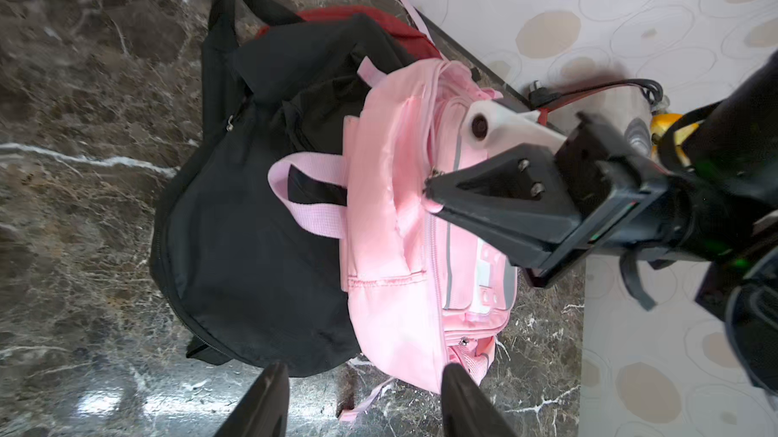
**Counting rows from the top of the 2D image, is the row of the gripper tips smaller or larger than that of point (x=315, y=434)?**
The row number is smaller for the gripper tips.

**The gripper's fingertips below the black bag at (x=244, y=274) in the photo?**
Yes.

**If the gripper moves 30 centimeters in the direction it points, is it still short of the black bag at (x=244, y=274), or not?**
no

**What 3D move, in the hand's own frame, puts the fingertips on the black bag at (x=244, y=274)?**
It's 119 millimeters to the left, 93 millimeters down and 169 millimeters forward in the gripper's frame.

